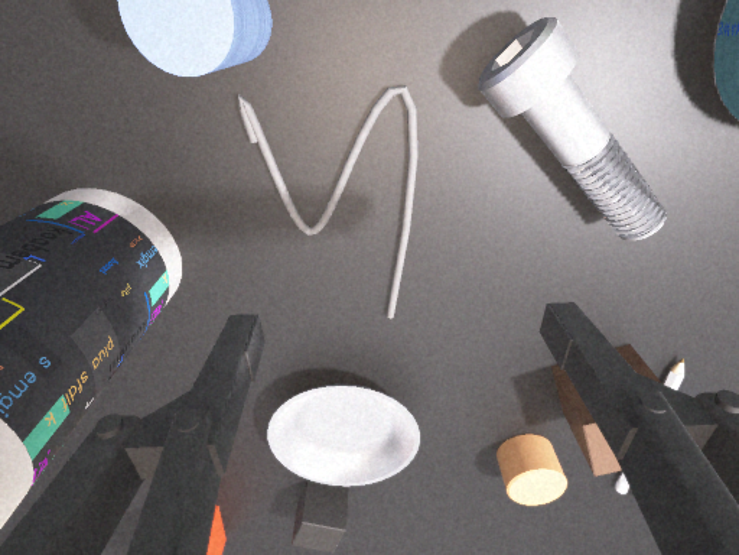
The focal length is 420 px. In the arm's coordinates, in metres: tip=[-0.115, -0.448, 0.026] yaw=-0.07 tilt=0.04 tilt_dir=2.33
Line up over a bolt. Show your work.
Bolt: pixel (570, 125)
Spot straight below the gripper: (390, 206)
Gap right in the picture: about 0.062 m
Gap up in the picture: about 0.038 m
Picture right, in the arm's axes = (cos(yaw), sin(yaw)) = (cos(-0.07), sin(-0.07)) = (0.998, -0.070)
Picture up, in the arm's axes = (-sin(yaw), cos(yaw)) = (0.070, 0.998)
Move = gap right * picture right + gap up * picture up = 0.062 * (0.998, -0.070) + 0.038 * (0.070, 0.998) = (0.065, 0.034) m
New position = tip + move = (-0.115, -0.448) + (0.065, 0.034) = (-0.050, -0.414) m
Distance to move = sqrt(0.065^2 + 0.034^2) = 0.073 m
Lined up before moving (within 0.02 m)? 0.073 >= 0.02, so no
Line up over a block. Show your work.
Block: pixel (321, 516)
Spot straight below the gripper: (390, 206)
Gap right in the picture: about -0.048 m
Gap up in the picture: about -0.207 m
Picture right, in the arm's axes = (cos(yaw), sin(yaw)) = (cos(-0.07), sin(-0.07)) = (0.998, -0.070)
Picture up, in the arm's axes = (-sin(yaw), cos(yaw)) = (0.070, 0.998)
Move = gap right * picture right + gap up * picture up = -0.048 * (0.998, -0.070) + (-0.207) * (0.070, 0.998) = (-0.062, -0.203) m
New position = tip + move = (-0.115, -0.448) + (-0.062, -0.203) = (-0.177, -0.651) m
Distance to move = sqrt((-0.062)^2 + (-0.203)^2) = 0.212 m
Lined up before moving (within 0.02 m)? 0.212 >= 0.02, so no
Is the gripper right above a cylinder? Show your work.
Cylinder: pixel (197, 32)
Spot straight below the gripper: (390, 206)
Gap right in the picture: about -0.053 m
Gap up in the picture: about 0.070 m
Picture right, in the arm's axes = (cos(yaw), sin(yaw)) = (cos(-0.07), sin(-0.07)) = (0.998, -0.070)
Picture up, in the arm's axes = (-sin(yaw), cos(yaw)) = (0.070, 0.998)
Move = gap right * picture right + gap up * picture up = -0.053 * (0.998, -0.070) + 0.070 * (0.070, 0.998) = (-0.048, 0.074) m
New position = tip + move = (-0.115, -0.448) + (-0.048, 0.074) = (-0.163, -0.374) m
Distance to move = sqrt((-0.048)^2 + 0.074^2) = 0.088 m
Lined up (within 0.02 m)? 0.088 >= 0.02, so no
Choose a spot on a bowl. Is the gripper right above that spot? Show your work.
Bowl: pixel (344, 435)
Spot straight below the gripper: (390, 206)
Gap right in the picture: about -0.029 m
Gap up in the picture: about -0.151 m
Picture right, in the arm's axes = (cos(yaw), sin(yaw)) = (cos(-0.07), sin(-0.07)) = (0.998, -0.070)
Picture up, in the arm's axes = (-sin(yaw), cos(yaw)) = (0.070, 0.998)
Move = gap right * picture right + gap up * picture up = -0.029 * (0.998, -0.070) + (-0.151) * (0.070, 0.998) = (-0.040, -0.149) m
New position = tip + move = (-0.115, -0.448) + (-0.040, -0.149) = (-0.155, -0.597) m
Distance to move = sqrt((-0.040)^2 + (-0.149)^2) = 0.154 m
Lined up (within 0.02 m)? 0.154 >= 0.02, so no
